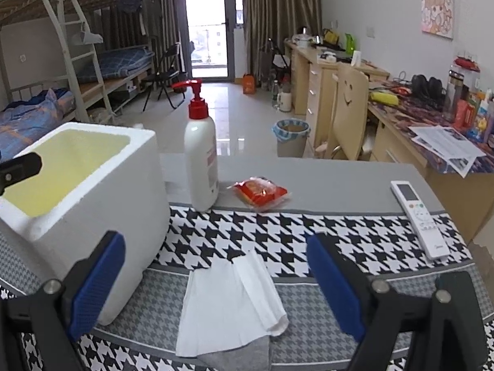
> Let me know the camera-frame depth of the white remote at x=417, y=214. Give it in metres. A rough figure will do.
0.31 metres
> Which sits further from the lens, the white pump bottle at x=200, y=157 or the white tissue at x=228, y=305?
the white pump bottle
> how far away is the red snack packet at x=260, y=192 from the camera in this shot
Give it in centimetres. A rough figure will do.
39 centimetres
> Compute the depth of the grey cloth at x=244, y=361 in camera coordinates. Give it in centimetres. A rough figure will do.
19 centimetres
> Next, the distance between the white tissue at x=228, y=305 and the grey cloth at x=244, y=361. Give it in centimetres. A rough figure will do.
7 centimetres
